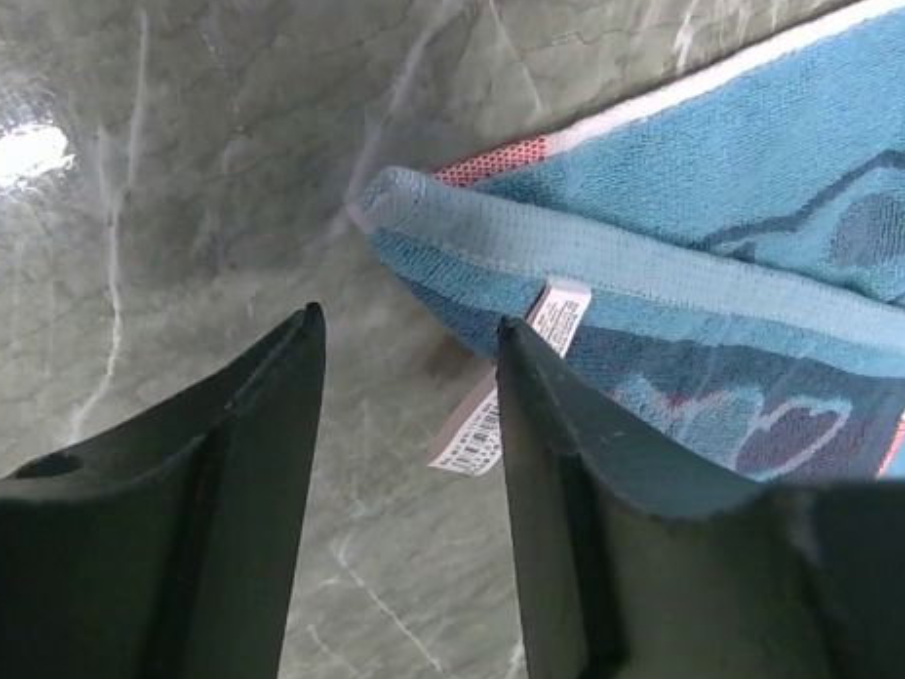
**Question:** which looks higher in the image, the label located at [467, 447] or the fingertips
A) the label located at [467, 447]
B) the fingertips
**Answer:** B)

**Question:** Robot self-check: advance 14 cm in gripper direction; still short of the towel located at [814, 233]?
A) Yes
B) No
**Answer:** B)

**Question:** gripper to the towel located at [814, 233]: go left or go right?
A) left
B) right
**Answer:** B)

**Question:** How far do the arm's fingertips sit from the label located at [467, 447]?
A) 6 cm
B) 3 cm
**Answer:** A)

